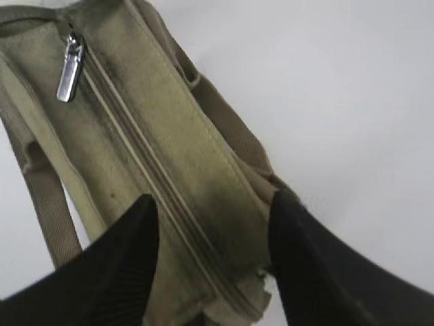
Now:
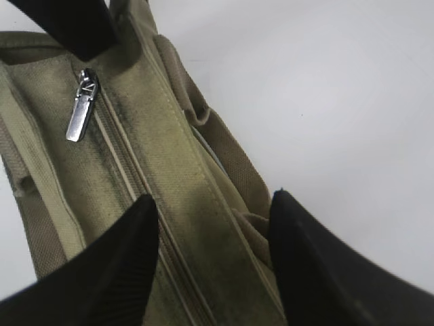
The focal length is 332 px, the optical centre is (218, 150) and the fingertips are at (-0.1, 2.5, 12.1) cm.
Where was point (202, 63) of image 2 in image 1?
[197, 46]
